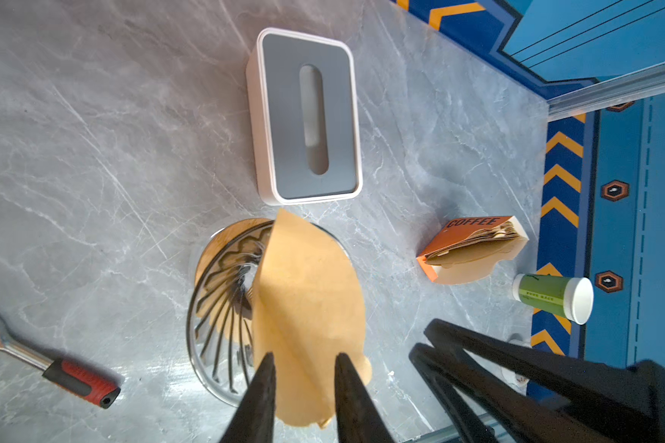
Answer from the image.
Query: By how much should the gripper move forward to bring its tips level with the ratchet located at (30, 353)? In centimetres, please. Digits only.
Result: 10.3
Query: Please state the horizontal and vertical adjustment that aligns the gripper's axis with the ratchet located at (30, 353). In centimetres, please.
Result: left by 25.4, down by 12.0
